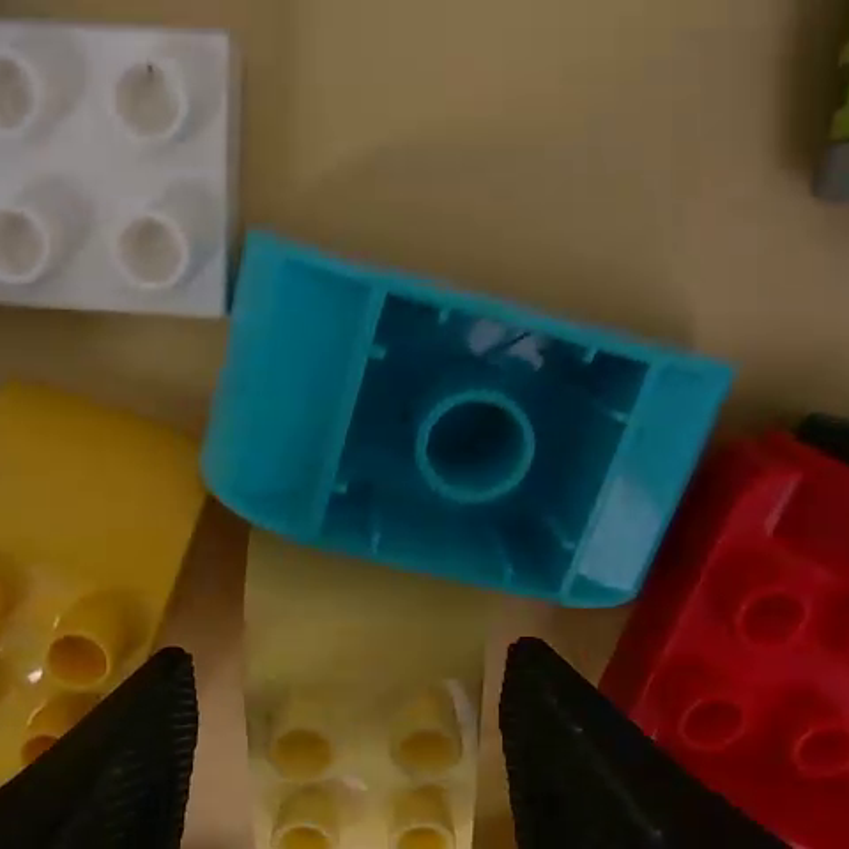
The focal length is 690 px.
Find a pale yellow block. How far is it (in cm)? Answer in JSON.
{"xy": [367, 627], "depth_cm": 8.3}
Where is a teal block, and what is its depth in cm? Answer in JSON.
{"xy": [474, 444], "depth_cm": 8.4}
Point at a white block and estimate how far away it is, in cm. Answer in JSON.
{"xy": [69, 177], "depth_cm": 8.2}
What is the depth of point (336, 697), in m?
0.083
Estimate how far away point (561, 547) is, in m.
0.082
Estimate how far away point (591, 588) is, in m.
0.085
